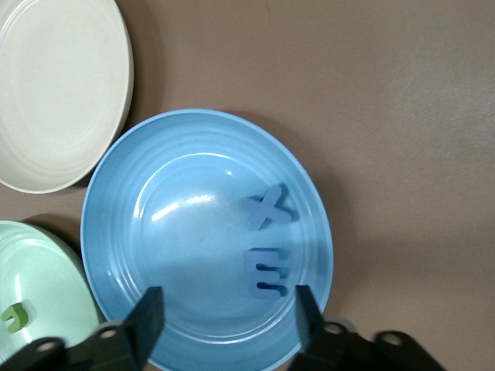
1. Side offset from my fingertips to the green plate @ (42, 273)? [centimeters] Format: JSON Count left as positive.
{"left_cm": 19.5}
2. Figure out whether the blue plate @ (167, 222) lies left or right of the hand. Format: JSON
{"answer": "left"}
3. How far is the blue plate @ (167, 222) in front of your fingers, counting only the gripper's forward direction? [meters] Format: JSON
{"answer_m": 0.082}
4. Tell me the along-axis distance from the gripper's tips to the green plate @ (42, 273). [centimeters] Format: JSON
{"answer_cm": 13.1}
